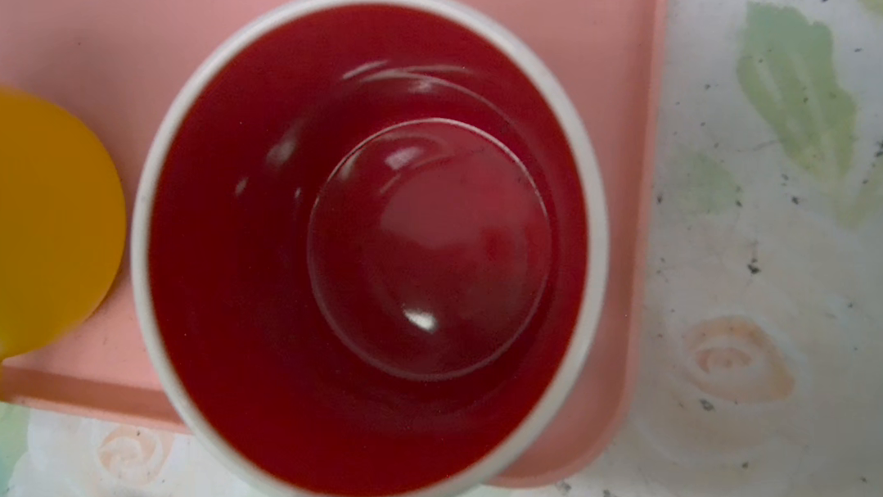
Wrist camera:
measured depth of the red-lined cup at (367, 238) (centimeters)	17
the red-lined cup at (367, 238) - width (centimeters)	8
